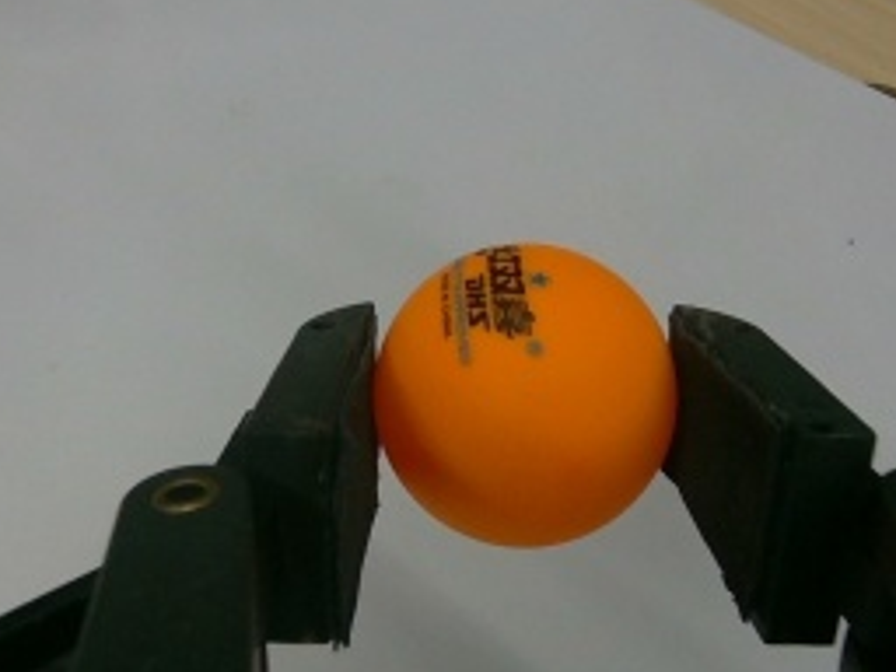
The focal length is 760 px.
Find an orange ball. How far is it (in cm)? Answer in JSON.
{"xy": [526, 390], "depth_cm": 8.1}
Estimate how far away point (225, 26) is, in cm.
25.6
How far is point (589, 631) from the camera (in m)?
0.174
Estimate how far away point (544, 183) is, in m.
0.234
